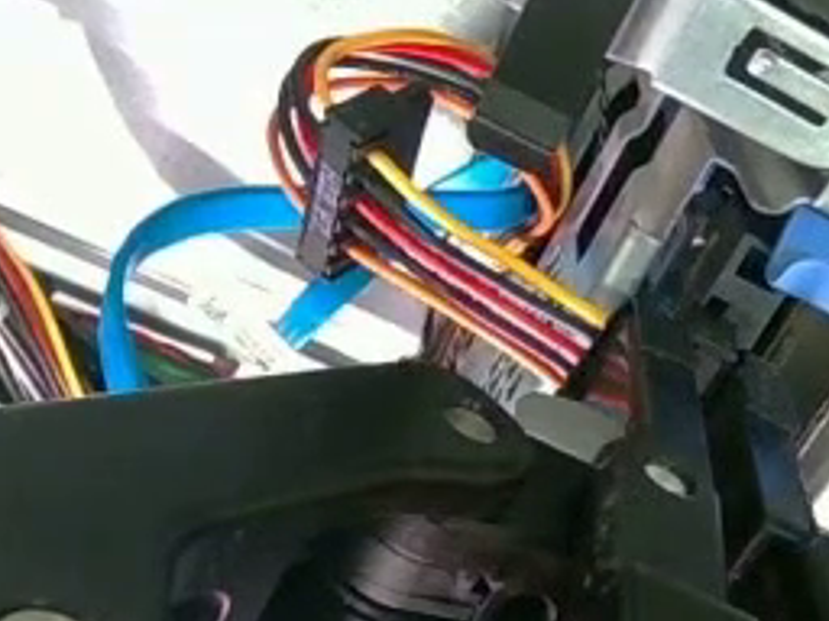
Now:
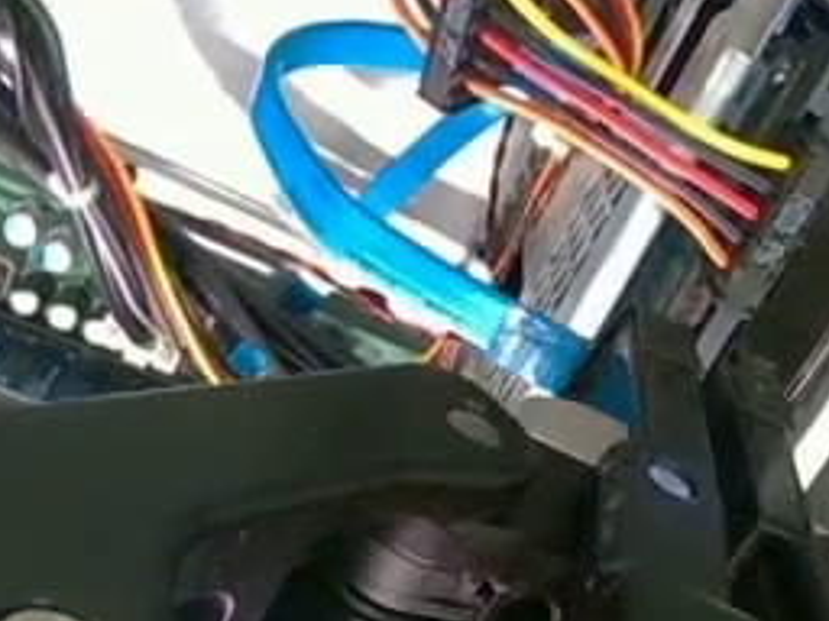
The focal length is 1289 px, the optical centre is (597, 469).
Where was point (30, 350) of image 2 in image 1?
out of view
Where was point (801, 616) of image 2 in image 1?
on the gripper
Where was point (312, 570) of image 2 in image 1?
on the gripper
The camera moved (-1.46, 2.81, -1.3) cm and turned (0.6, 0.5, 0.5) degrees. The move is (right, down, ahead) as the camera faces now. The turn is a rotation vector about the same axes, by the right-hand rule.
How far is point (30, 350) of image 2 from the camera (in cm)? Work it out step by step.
Match in image 1: out of view, so can't triangulate
Depth by eye ~ 31.2 cm
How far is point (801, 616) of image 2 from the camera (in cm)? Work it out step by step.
Match in image 1: it moves with the camera, so can't triangulate
Depth by eye ~ 12.1 cm
